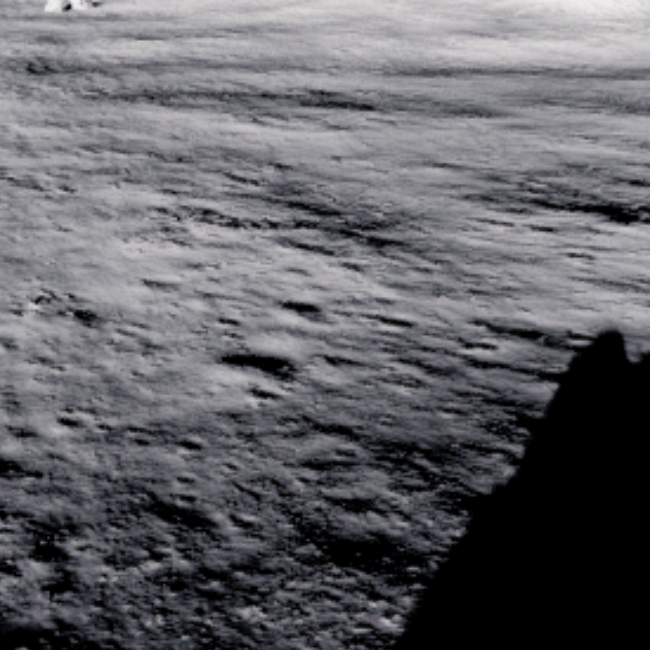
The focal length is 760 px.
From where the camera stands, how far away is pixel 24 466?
11.3 meters

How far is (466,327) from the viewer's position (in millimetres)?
16985

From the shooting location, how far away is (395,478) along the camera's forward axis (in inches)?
442

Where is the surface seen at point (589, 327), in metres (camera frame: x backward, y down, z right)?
(-17.20, 0.09, 5.66)

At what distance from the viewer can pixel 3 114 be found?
39.0 m

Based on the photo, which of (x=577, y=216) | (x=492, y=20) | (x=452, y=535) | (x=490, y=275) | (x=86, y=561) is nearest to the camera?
(x=86, y=561)

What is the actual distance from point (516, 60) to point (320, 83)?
2228 cm

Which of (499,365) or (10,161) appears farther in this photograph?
(10,161)

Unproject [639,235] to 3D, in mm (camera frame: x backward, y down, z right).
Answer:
(-23994, -2635, 9275)

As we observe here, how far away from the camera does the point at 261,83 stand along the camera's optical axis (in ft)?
170

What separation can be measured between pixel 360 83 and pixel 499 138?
18.5 m

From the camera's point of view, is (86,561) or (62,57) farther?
(62,57)

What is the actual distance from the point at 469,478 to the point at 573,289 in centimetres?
951

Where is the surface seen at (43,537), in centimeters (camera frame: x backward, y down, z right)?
(-965, 285, -377)

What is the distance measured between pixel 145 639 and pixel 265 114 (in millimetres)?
36368

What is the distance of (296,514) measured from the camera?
33.9 feet

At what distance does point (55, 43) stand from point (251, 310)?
6498cm

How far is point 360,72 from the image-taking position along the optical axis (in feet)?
193

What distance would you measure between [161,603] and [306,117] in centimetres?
3534

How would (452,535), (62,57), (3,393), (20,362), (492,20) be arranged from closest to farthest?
1. (452,535)
2. (3,393)
3. (20,362)
4. (62,57)
5. (492,20)

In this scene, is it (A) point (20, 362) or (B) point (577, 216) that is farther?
(B) point (577, 216)

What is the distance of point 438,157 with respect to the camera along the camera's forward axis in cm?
3308

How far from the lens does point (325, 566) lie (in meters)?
9.25
